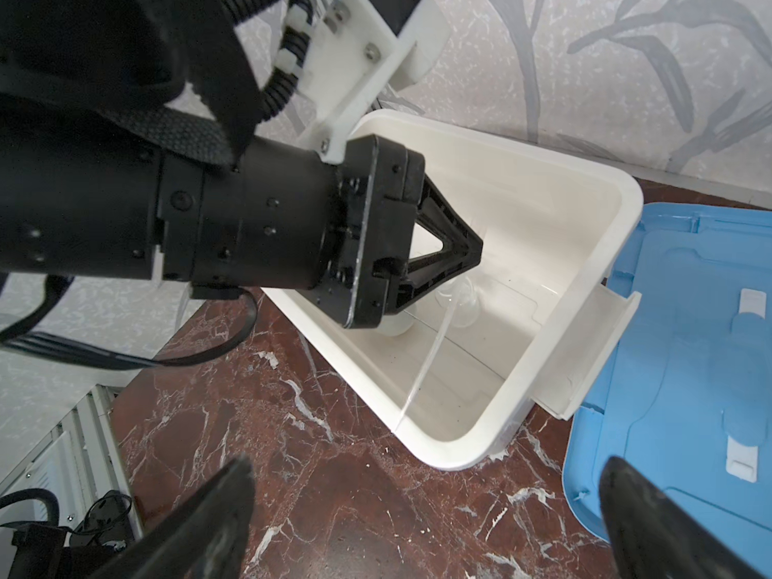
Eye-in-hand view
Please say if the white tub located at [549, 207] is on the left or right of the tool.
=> right
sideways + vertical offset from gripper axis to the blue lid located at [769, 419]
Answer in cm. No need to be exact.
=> 29 cm to the right; 14 cm down
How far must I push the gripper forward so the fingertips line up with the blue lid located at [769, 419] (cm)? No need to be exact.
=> 14 cm
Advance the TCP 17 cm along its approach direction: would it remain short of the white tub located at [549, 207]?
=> yes
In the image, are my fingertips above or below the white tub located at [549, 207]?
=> below
